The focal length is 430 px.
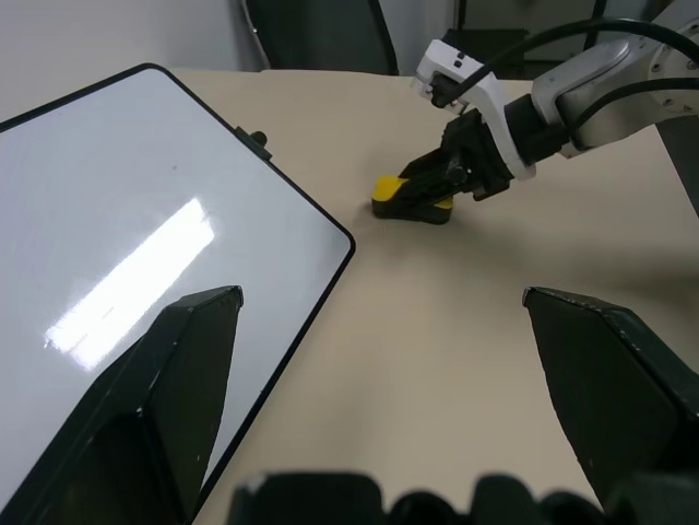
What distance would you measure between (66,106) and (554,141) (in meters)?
0.30

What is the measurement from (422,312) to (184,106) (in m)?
0.22

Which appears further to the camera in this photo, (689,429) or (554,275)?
(554,275)

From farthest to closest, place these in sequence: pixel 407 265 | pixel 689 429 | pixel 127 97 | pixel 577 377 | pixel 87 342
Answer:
pixel 407 265
pixel 127 97
pixel 87 342
pixel 577 377
pixel 689 429

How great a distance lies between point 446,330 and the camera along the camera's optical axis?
1.013ft

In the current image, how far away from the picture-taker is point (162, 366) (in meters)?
0.06

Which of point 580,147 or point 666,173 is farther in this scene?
point 666,173

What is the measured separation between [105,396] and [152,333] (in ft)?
0.04

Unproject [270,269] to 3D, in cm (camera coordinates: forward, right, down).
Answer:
(26.7, -4.9, 0.2)

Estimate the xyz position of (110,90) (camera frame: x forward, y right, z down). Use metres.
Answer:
(0.255, -0.143, -0.106)

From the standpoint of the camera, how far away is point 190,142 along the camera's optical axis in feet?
0.90

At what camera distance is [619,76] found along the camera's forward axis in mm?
254

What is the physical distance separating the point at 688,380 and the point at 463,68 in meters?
0.26

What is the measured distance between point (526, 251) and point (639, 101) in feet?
0.44

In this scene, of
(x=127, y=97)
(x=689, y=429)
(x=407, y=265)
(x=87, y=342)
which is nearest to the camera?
(x=689, y=429)

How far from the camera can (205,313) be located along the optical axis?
80 millimetres

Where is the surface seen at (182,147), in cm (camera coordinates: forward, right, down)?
(26.8, -10.4, -7.5)

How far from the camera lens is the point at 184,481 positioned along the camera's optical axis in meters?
0.07

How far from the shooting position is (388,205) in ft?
1.24

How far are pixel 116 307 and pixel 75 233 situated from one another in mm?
43

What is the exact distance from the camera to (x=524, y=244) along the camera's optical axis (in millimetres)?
359

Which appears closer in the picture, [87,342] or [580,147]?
[87,342]

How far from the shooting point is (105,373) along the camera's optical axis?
64mm
